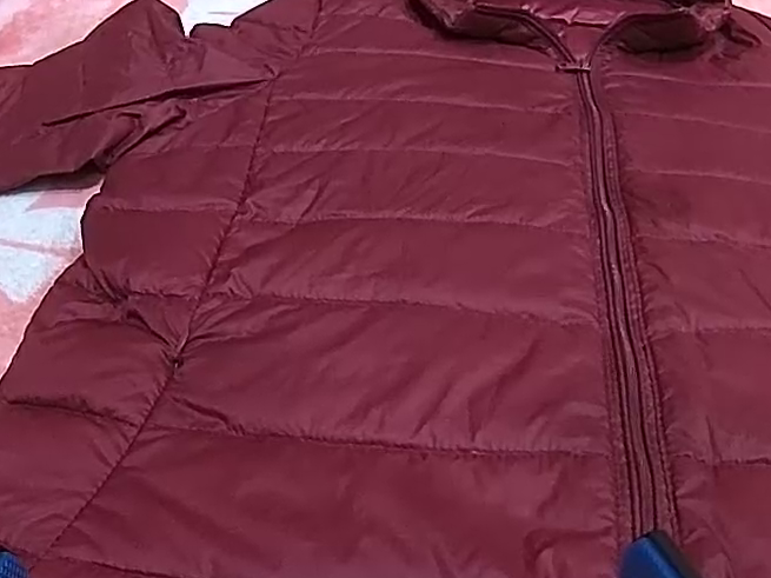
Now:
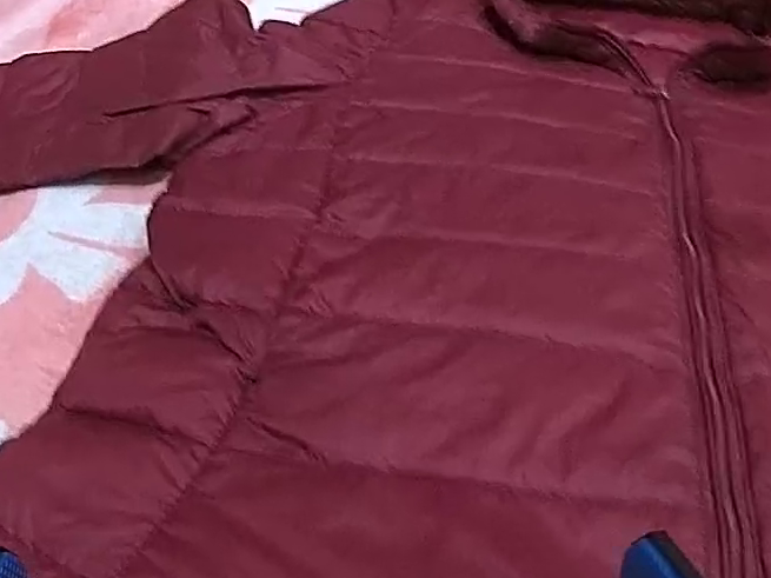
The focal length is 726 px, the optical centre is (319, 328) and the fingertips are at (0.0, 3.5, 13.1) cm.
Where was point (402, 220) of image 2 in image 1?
[322, 204]
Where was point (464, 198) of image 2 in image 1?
[382, 180]
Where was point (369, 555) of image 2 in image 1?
[284, 516]
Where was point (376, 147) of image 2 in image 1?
[298, 138]
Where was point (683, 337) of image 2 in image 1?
[597, 297]
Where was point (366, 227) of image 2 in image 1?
[287, 213]
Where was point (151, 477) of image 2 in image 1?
[84, 456]
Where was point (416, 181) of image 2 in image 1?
[336, 167]
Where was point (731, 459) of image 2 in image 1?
[644, 410]
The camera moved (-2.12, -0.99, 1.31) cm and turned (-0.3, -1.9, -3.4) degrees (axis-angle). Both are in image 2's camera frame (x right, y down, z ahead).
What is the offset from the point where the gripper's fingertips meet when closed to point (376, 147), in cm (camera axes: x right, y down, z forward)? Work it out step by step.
Match in image 1: (298, 138)
Lens distortion: small
Corrected for the turn = (298, 138) rotated by (0.3, 1.9, 3.4) degrees = (333, 134)
Shift in x = 333 - 376 = -43 px
Pixels from centre = 333 - 319 = 14 px
Depth = (focal length · move right - pixels from centre · move ahead) / shift = (726 · (-2.12) - 14 · 1.31) / (-43) = (-1539.12 - 18.34) / (-43) = -1557.46 / (-43) = 36.2 cm
Right of the camera ≈ 2.9 cm
Down from the camera ≈ -9.3 cm
From the fingertips = (right, down, depth) - fingertips = (2.9, -9.3, 36.2) - (0.0, 3.5, 13.1) = (2.9, -12.8, 23.1) cm
If I closed now, would that point be between the fingertips? no
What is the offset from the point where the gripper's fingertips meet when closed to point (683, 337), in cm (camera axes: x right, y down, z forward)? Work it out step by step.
Match in image 1: (597, 297)
Lens distortion: too large to triangulate
Depth ≈ 25.4 cm
Right of the camera ≈ 14.0 cm
Down from the camera ≈ 0.3 cm
From the fingertips = (right, down, depth) - fingertips = (14.0, 0.3, 25.4) - (0.0, 3.5, 13.1) = (14.0, -3.2, 12.3) cm
If I closed now, would that point be between the fingertips? no
